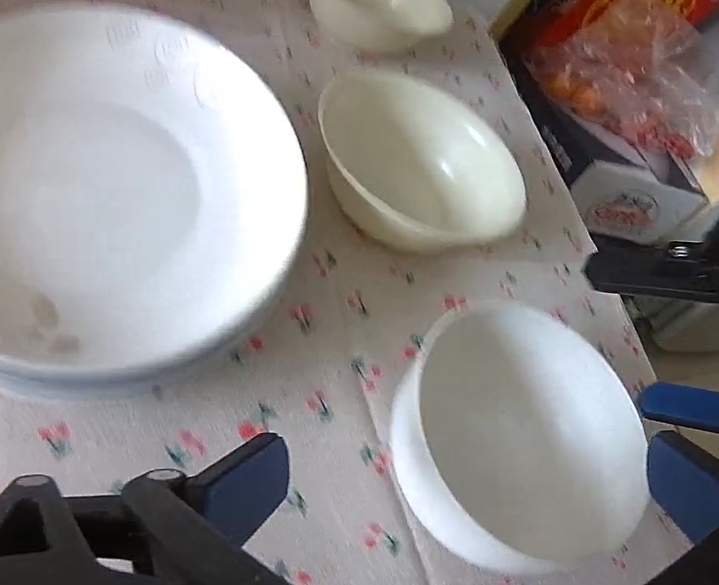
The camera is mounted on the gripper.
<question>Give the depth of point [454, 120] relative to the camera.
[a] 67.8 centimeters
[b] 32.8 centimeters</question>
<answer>b</answer>
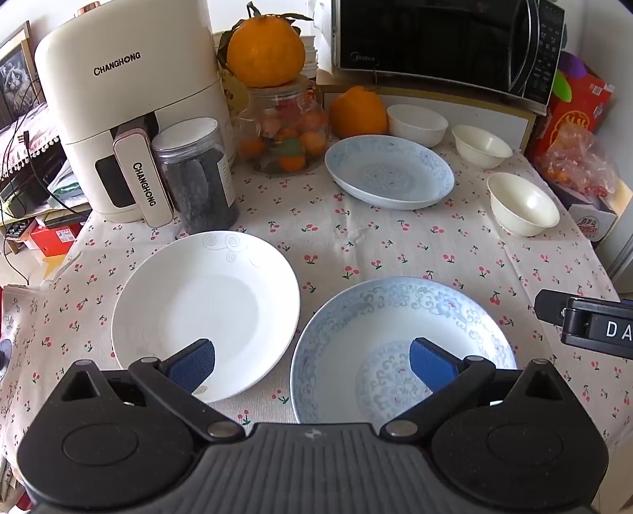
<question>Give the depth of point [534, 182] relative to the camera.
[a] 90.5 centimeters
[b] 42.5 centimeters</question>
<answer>b</answer>
